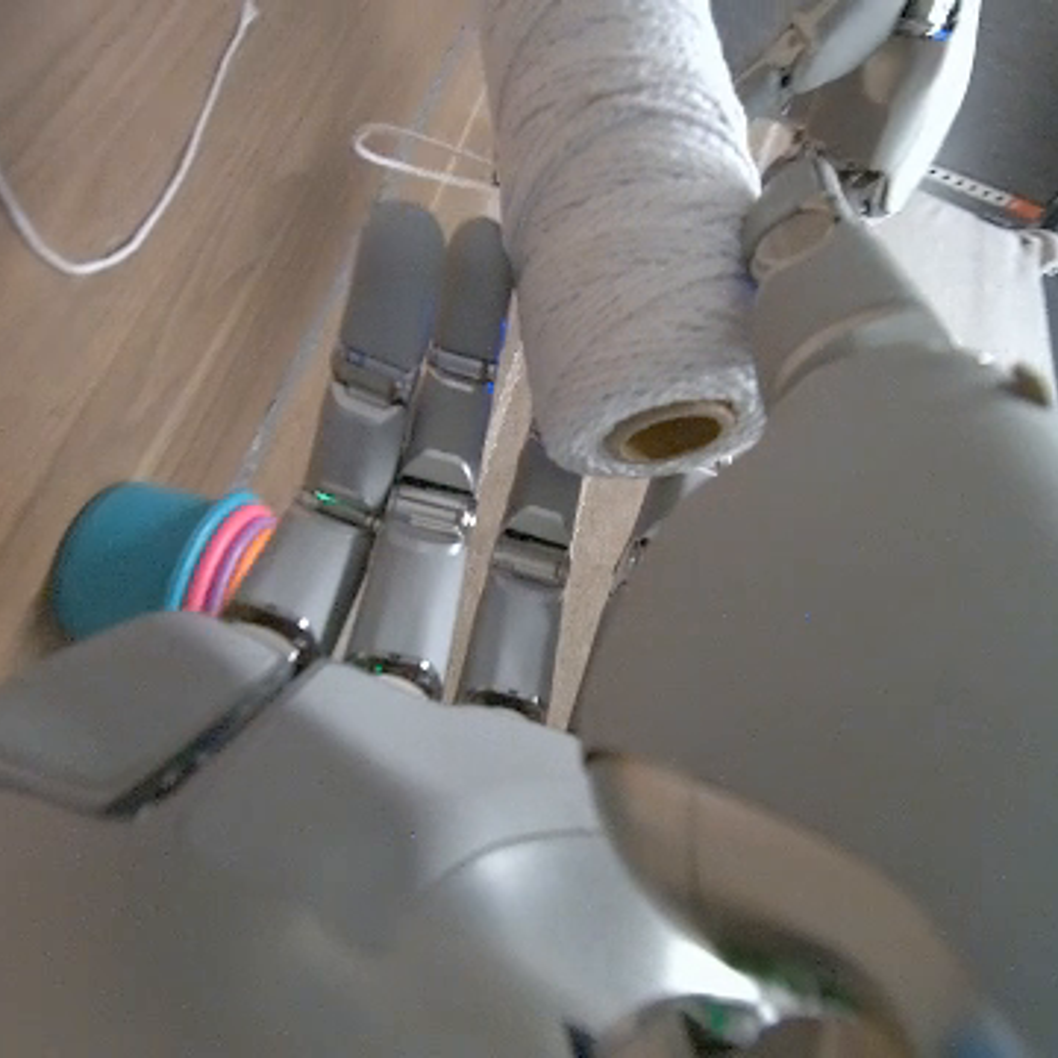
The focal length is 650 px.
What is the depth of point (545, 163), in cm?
11.8
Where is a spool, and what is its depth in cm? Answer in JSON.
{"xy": [627, 239], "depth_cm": 11.0}
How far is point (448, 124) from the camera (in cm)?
56.2
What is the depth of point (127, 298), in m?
0.216
